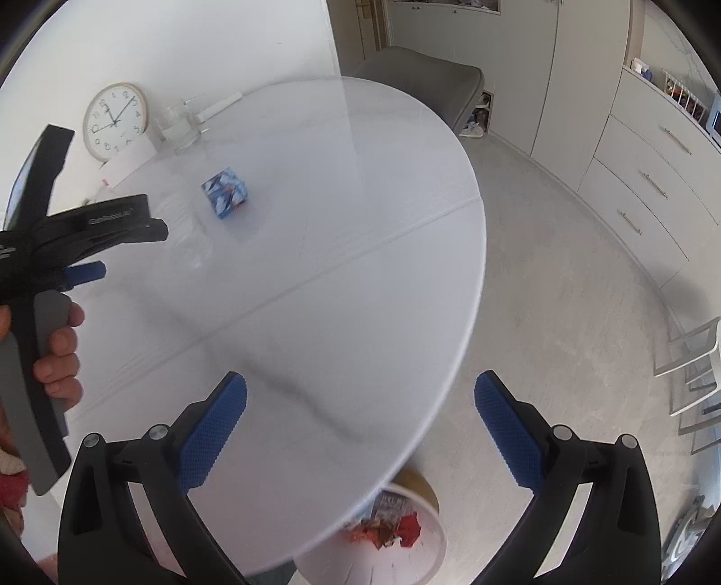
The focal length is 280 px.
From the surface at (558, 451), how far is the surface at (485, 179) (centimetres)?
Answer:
about 163.0 cm
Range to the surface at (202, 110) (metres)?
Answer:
about 0.616 m
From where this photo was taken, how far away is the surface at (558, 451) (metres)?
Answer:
about 0.054 m
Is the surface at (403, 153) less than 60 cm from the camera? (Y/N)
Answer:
Y
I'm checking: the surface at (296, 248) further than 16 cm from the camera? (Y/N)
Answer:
Y
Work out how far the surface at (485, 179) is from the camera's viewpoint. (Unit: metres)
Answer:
about 1.364 m
